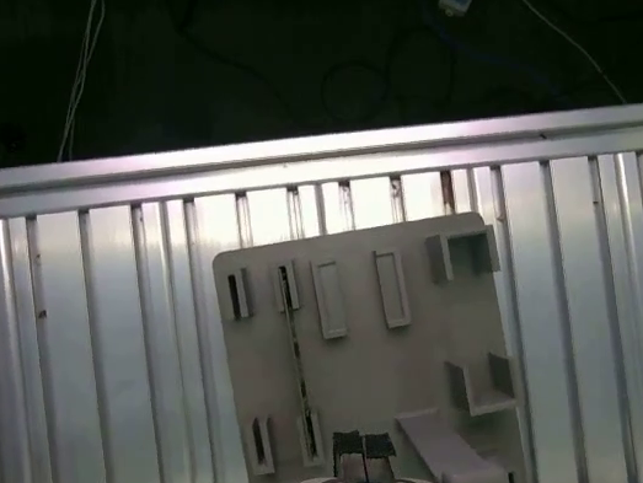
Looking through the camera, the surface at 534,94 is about 49 inches away.
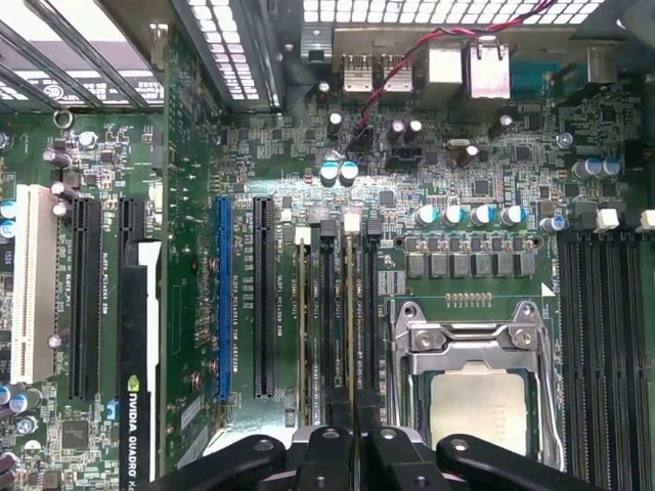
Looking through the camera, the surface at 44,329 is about 7 inches away.
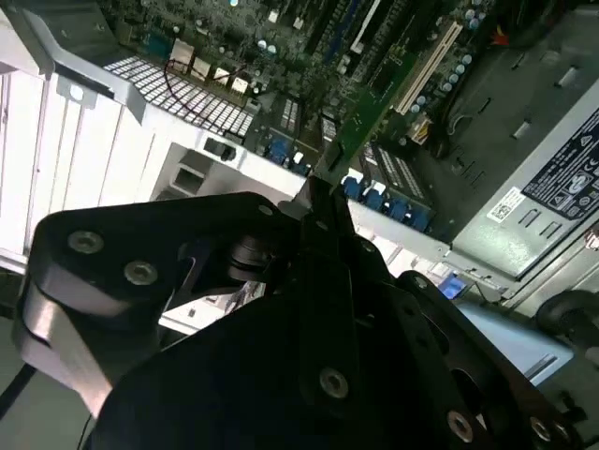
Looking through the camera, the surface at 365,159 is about 13 inches away.
